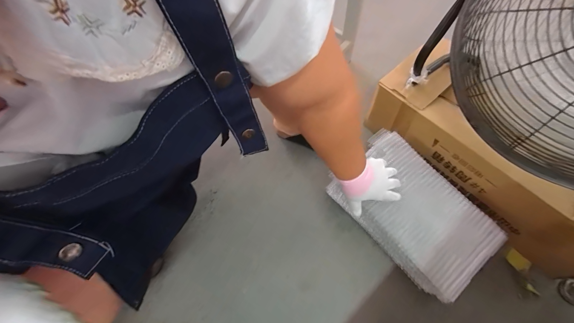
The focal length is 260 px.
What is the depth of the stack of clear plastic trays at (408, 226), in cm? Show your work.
Opposite edges: (368, 140), (494, 254)
Real size ≈ 40.3 cm
Apparent size = √((494 - 368)² + (254 - 140)²) = 170 px
Distance from the camera = focal length · real size / apparent size = 260 · 40.3 / 170 = 61.6 cm
